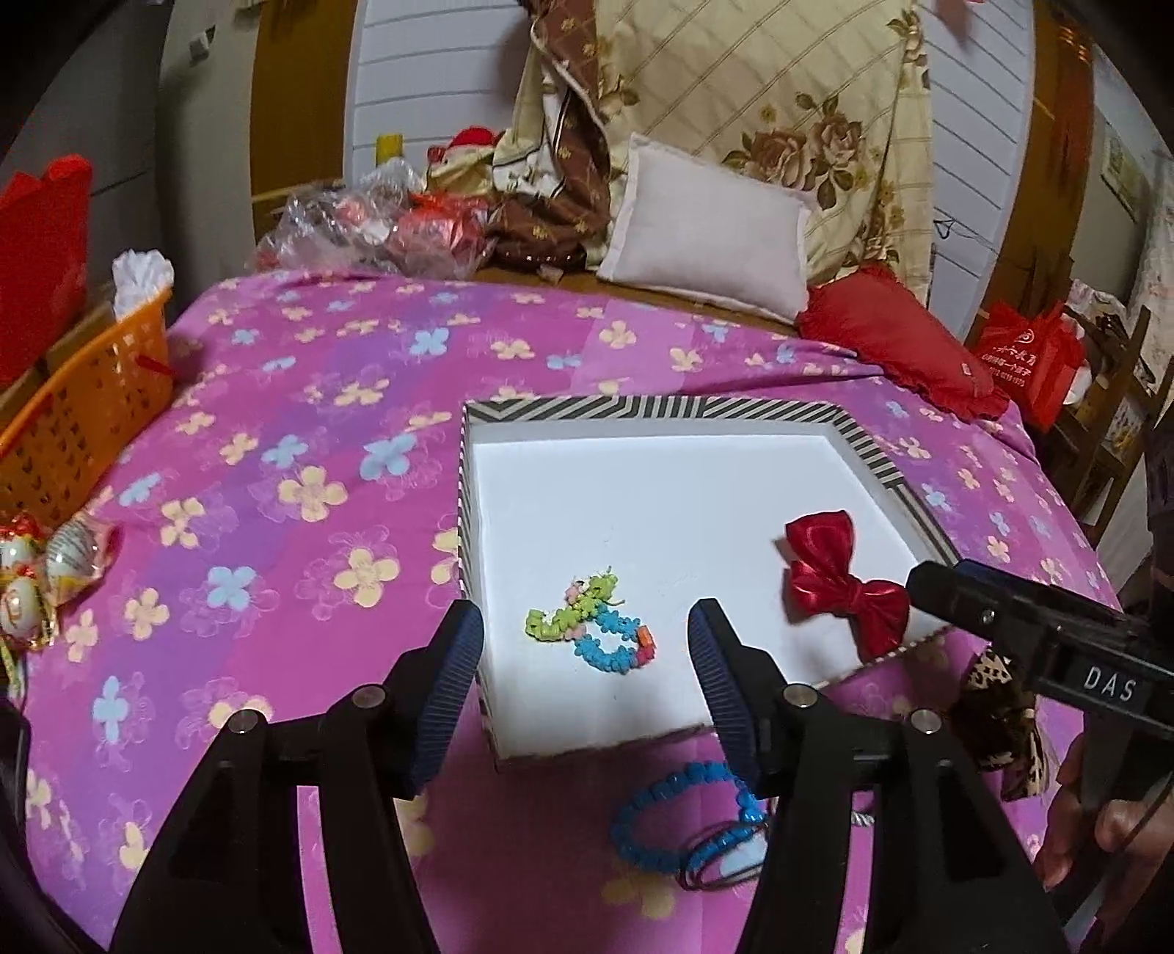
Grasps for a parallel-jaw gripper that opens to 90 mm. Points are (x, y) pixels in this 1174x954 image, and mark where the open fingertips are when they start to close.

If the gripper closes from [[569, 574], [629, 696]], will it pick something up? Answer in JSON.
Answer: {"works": true}

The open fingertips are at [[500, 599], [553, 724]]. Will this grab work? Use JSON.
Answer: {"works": false, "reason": "slips"}

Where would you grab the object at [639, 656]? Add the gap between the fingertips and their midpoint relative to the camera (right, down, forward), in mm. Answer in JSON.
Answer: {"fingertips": [[566, 578], [630, 691]], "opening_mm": 71, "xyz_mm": [4, 69, 218]}

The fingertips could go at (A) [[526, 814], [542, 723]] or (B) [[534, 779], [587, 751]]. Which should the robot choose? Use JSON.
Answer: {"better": "A", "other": "too_narrow"}

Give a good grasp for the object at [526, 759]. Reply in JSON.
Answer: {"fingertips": [[572, 797], [583, 729]]}

